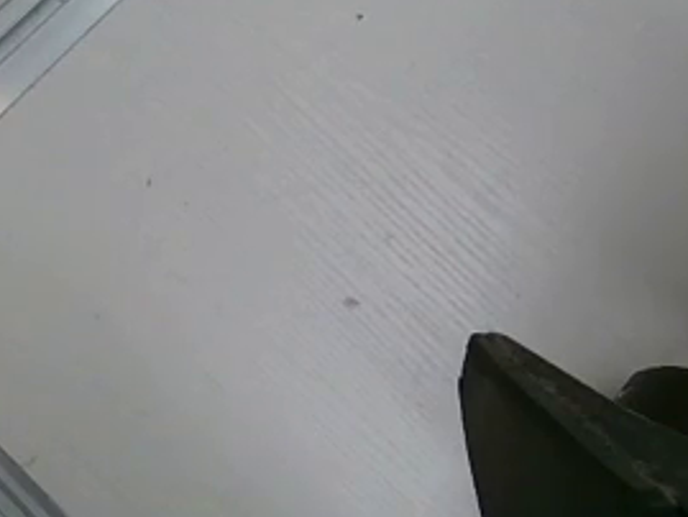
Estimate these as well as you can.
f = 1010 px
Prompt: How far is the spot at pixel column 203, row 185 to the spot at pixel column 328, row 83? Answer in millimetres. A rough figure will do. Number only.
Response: 67

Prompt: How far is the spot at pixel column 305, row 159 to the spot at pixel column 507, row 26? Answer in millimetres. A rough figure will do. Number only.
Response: 101

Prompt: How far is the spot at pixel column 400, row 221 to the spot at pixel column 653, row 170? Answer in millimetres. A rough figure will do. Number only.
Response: 103

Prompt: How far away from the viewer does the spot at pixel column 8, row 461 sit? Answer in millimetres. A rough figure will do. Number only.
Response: 372

